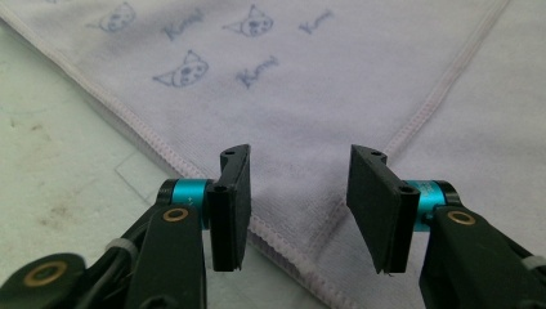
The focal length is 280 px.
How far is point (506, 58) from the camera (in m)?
0.160
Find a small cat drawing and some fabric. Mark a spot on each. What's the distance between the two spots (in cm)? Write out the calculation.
Small cat drawing: pixel (188, 74), depth ≈ 15.9 cm
Fabric: pixel (300, 79), depth ≈ 15.6 cm
Gap in the image plane ≈ 6.4 cm
Depth gap = 15.9 - 15.6 = 0.3 cm
Straight-line distance = sqrt(gap in the image plane^2 + depth gap^2) = sqrt(6.4^2 + 0.3^2) = 6.4 cm
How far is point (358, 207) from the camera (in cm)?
9.0
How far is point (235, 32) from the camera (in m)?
0.176
